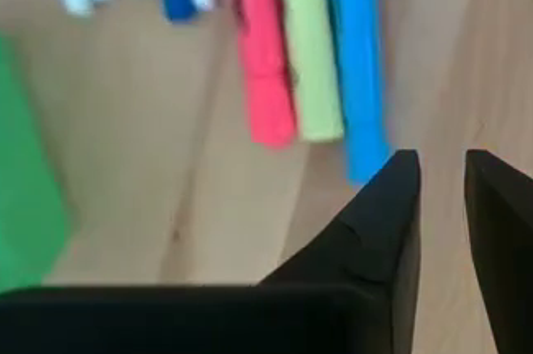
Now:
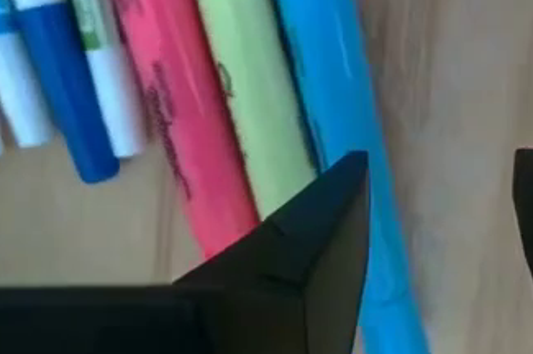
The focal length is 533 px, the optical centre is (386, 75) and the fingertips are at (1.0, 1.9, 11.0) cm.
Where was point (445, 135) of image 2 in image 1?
[419, 27]
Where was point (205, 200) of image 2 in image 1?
[255, 38]
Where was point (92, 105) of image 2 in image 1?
out of view
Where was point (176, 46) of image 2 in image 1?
out of view
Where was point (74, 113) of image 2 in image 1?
out of view
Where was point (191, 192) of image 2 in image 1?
[246, 29]
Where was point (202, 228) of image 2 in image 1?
[249, 59]
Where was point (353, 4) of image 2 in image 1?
out of view
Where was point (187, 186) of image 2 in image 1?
[244, 24]
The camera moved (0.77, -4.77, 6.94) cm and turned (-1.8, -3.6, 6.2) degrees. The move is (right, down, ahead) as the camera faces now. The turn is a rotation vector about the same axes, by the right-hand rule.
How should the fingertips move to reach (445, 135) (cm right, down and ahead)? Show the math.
Same point in image 1: (419, 27)
Lens distortion: small
With the camera's turn undone = (419, 27) rotated by (1.8, 3.6, -6.2) degrees = (447, 5)
Parallax in y = 5 - 135 = -130 px
Pixels from centre = 5 - 75 = -70 px
Depth = (focal length * move down - pixels from centre * move ahead) / parallax = (533 * (-4.77) - (-70) * 6.94) / (-130) = (-2542.41 - (-485.8)) / (-130) = -2056.61 / (-130) = 15.8 cm
Right of the camera = (x - centre x) * depth / focal length = (445 - 386) * 15.8 / 533 = 1.7 cm
Down from the camera = (y - centre y) * depth / focal length = (135 - 75) * 15.8 / 533 = 1.8 cm
Offset = (right, down, depth) - fingertips = (1.7, 1.8, 15.8) - (1.0, 1.9, 11.0) = (0.7, -0.1, 4.8) cm
Would closing now pinch that exact spot? no
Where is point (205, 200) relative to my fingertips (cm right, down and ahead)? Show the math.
Same point in image 1: (255, 38)
Lens distortion: small
With the camera's turn undone = (255, 38) rotated by (1.8, 3.6, -6.2) degrees = (286, 34)
Parallax in y = 34 - 200 = -166 px
Pixels from centre = 34 - 75 = -41 px
Depth = (focal length * move down - pixels from centre * move ahead) / parallax = (533 * (-4.77) - (-41) * 6.94) / (-166) = (-2542.41 - (-284.54)) / (-166) = -2257.87 / (-166) = 13.6 cm
Right of the camera = (x - centre x) * depth / focal length = (205 - 386) * 13.6 / 533 = -4.6 cm
Down from the camera = (y - centre y) * depth / focal length = (200 - 75) * 13.6 / 533 = 3.2 cm
Offset = (right, down, depth) - fingertips = (-4.6, 3.2, 13.6) - (1.0, 1.9, 11.0) = (-5.6, 1.3, 2.6) cm
Would closing now pinch that exact spot? no
